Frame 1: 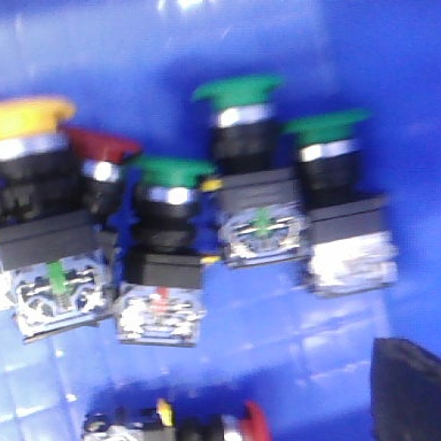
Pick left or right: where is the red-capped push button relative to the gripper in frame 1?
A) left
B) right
A)
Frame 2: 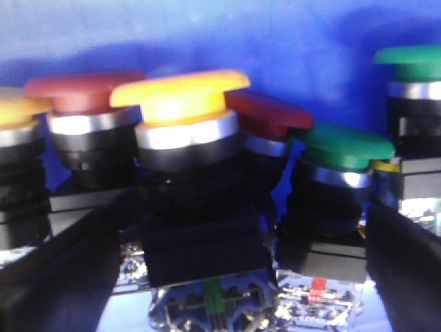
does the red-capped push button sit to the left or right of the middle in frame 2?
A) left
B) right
A)
